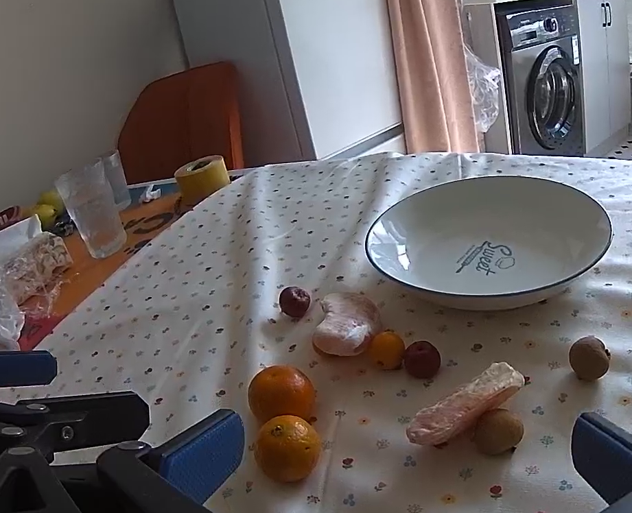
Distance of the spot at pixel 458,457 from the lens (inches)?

10.5 in

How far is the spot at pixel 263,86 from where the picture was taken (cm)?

129.1 cm

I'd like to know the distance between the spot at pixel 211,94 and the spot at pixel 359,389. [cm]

117.9 cm

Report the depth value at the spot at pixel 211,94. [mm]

1341 mm

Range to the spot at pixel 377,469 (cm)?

27.6 cm

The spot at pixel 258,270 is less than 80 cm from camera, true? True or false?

true

